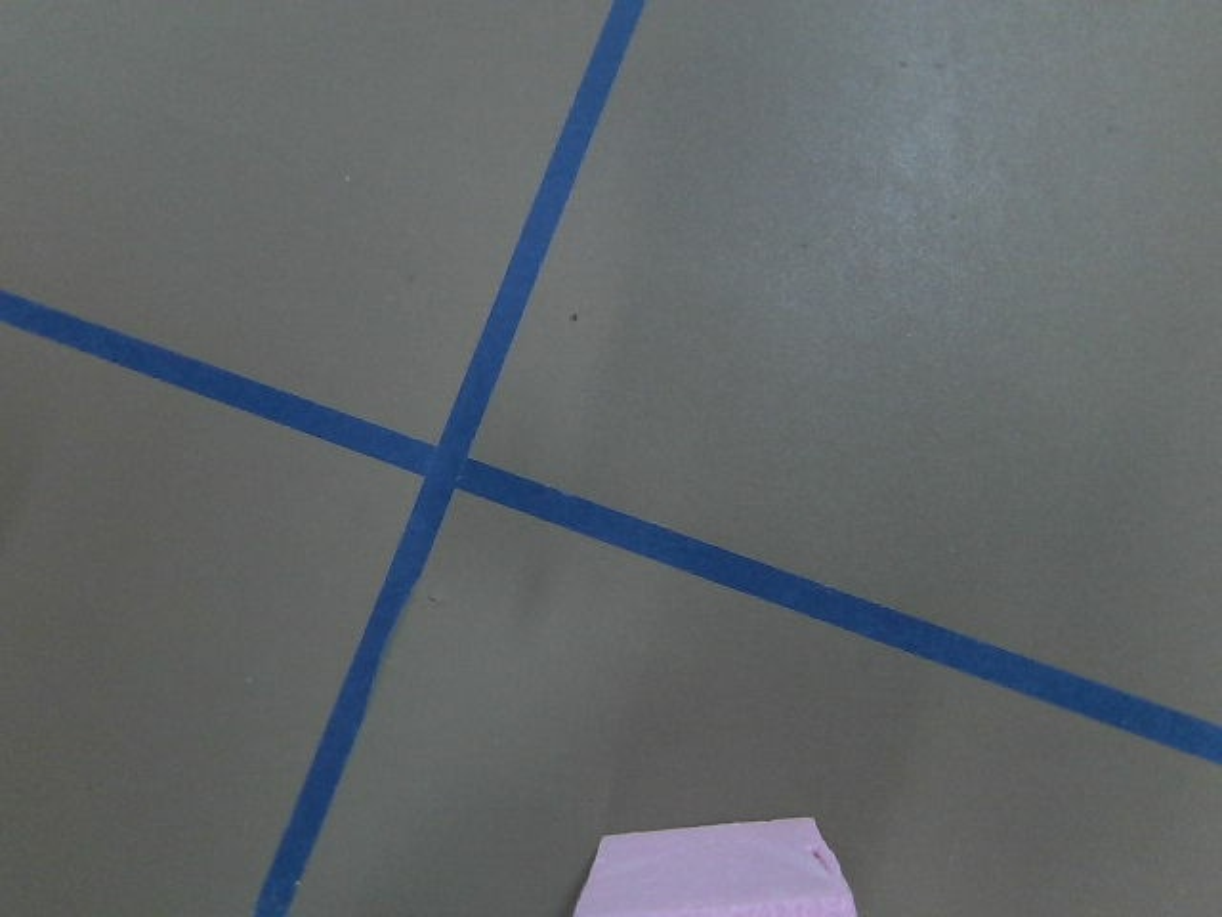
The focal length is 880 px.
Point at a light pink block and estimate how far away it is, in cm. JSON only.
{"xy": [760, 887], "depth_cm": 20.8}
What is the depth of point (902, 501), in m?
0.259
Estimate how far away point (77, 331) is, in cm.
28.2
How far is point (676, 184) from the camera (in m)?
0.276
